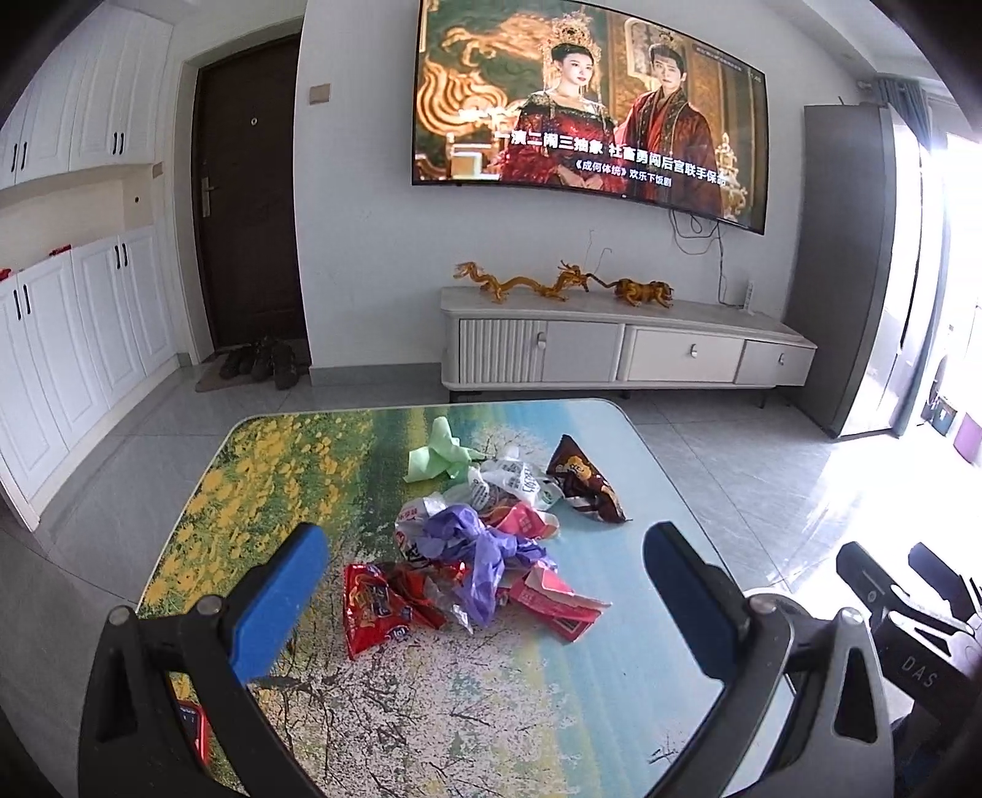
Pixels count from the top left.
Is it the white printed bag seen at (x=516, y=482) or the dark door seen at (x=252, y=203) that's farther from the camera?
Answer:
The dark door, by depth.
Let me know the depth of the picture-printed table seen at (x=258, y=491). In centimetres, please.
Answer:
The picture-printed table seen at (x=258, y=491) sits about 37.1cm away.
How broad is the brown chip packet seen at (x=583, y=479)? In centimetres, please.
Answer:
I'd put it at 4.2cm.
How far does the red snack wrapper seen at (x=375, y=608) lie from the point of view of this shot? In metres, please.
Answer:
It's 0.244m away.
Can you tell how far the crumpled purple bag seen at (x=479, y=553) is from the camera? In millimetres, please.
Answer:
239mm or so.
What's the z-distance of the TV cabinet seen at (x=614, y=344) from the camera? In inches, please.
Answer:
It's about 50.1in away.
